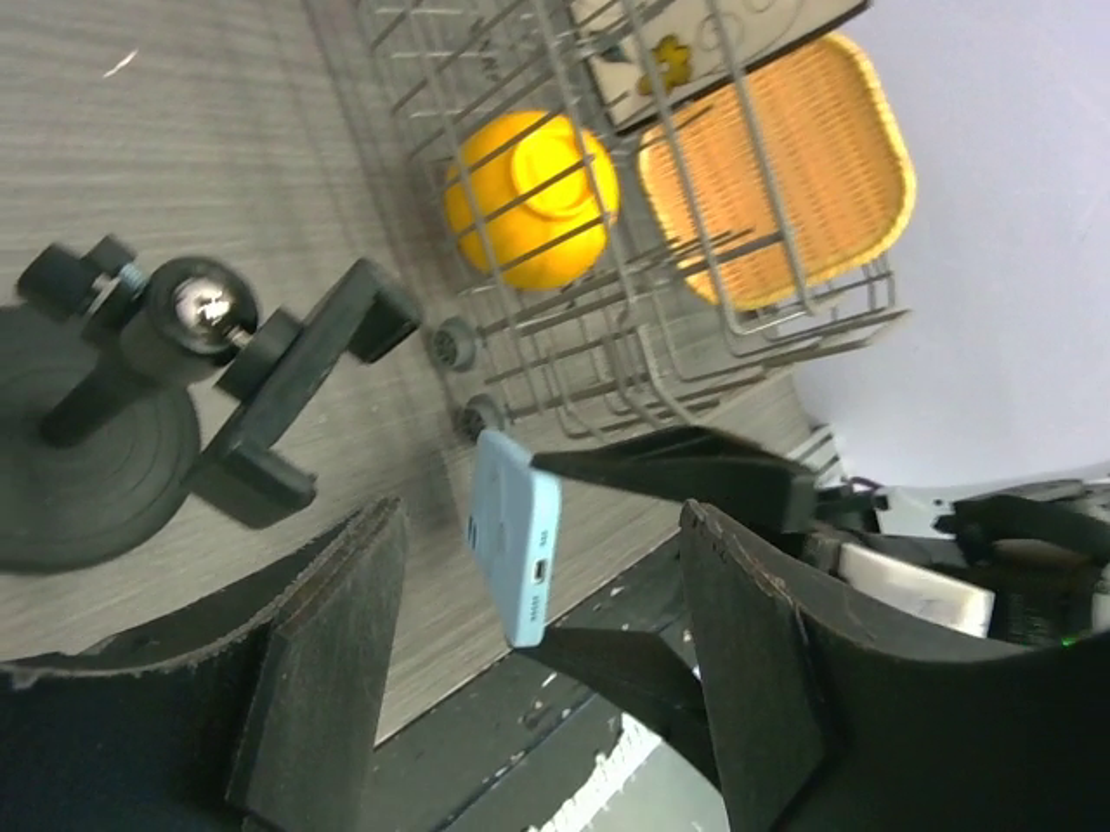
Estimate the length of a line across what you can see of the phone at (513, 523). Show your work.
Physical size ≈ 8.0 cm
Endpoints: (503, 628), (521, 447)
Size in the image = √((521 − 503)² + (628 − 447)²) = 182 px
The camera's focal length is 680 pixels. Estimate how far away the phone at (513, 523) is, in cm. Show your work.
Depth = focal length × physical size ÷ size in the image = 680 × 8.0 ÷ 182 = 29.9 cm
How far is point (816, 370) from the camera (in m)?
0.887
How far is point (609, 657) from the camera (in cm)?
28.7
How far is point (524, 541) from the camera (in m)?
0.278
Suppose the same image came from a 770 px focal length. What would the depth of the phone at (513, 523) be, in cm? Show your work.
Depth = focal length × physical size ÷ size in the image = 770 × 8.0 ÷ 182 = 33.8 cm
